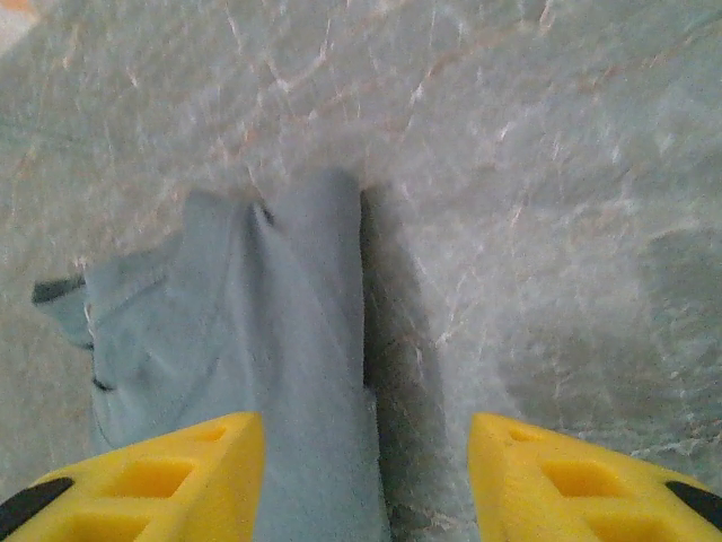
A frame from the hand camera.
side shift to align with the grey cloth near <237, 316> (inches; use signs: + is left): 2.0
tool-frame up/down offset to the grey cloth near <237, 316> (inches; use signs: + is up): -0.9
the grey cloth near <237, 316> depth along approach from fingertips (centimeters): 8.1
